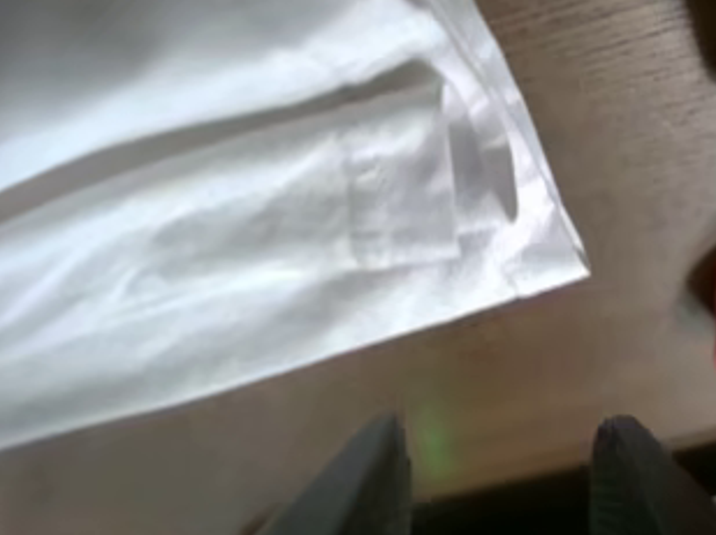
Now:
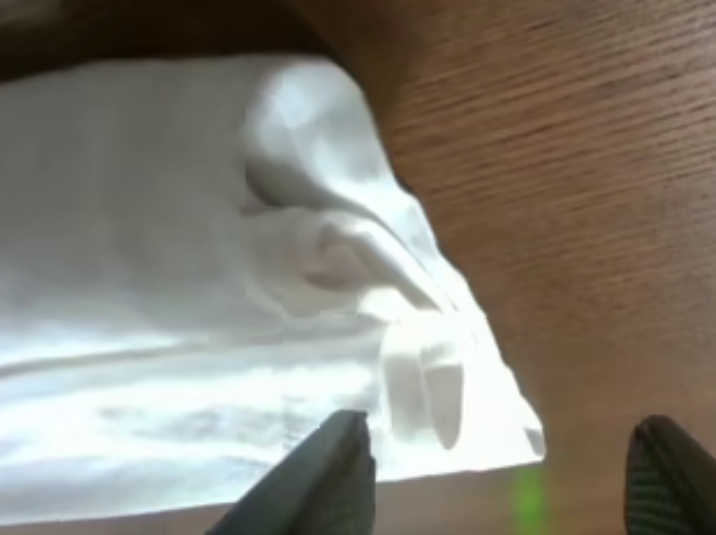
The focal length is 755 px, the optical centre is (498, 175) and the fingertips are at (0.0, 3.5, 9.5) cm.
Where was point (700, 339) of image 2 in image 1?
[609, 253]
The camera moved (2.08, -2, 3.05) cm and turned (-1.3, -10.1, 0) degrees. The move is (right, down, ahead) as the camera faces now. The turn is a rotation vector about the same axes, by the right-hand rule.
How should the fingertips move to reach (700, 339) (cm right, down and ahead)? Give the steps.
In image 1: (609, 253)
Lens distortion: small
With the camera's turn undone = (609, 253) rotated by (1.3, 10.1, 0) degrees = (750, 239)
Parallax in y = 239 − 339 = -100 px
Pixels from centre = 239 − 175 = 64 px
Depth = (focal length × move down − pixels from centre × move ahead) ÷ parallax = (755 × (-2) − 64 × 3.05) ÷ (-100) = (-1510 − 195.2) ÷ (-100) = -1705.2 ÷ (-100) = 17.1 cm
Right of the camera = (x − centre x) × depth ÷ focal length = (700 − 498) × 17.1 ÷ 755 = 4.6 cm
Down from the camera = (y − centre y) × depth ÷ focal length = (339 − 175) × 17.1 ÷ 755 = 3.7 cm
Offset = (right, down, depth) − fingertips = (4.6, 3.7, 17.1) − (0.0, 3.5, 9.5) = (4.6, 0.2, 7.6) cm
Between the fingers? no
